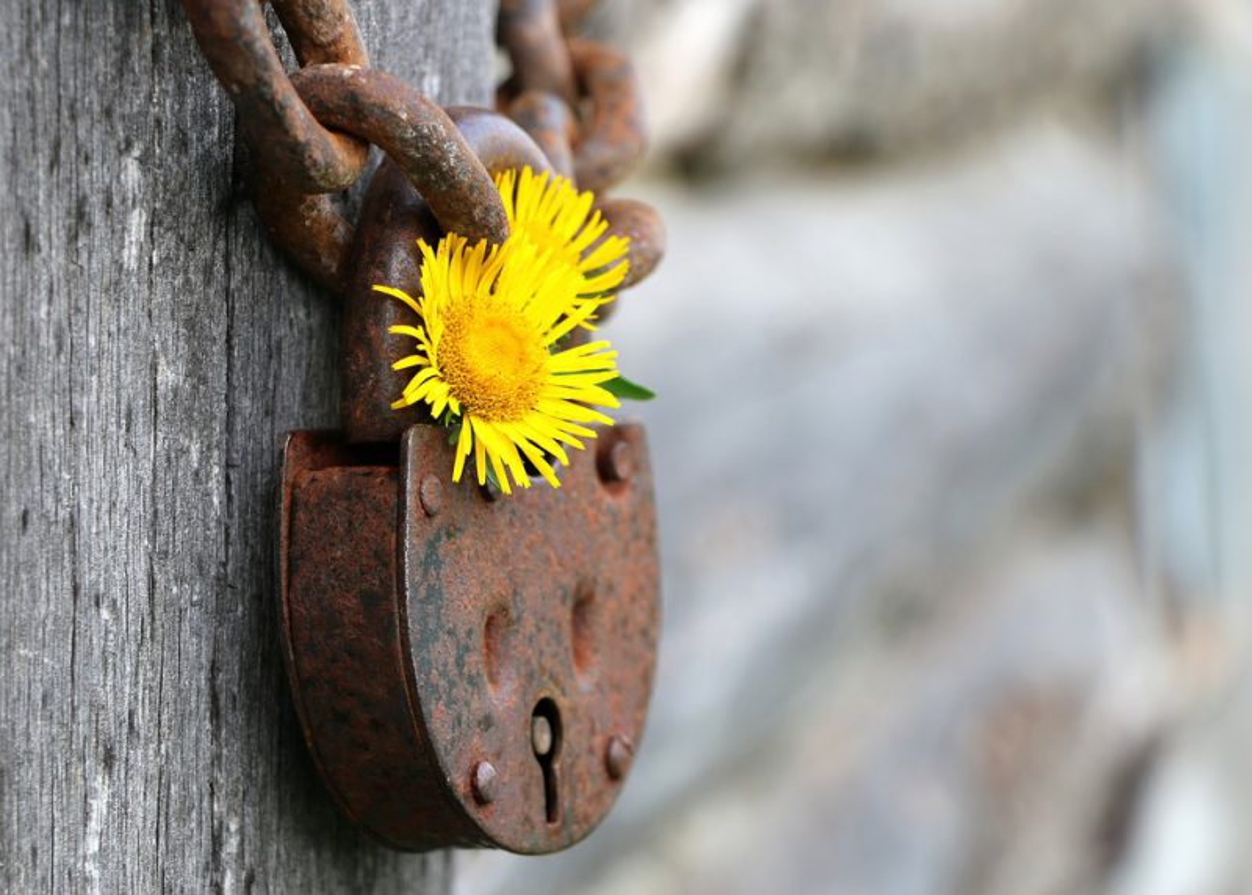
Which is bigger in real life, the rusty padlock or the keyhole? The rusty padlock
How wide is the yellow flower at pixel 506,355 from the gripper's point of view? 3.5 cm
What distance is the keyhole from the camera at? 30.0 cm
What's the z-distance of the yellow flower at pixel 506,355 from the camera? 27.6 cm
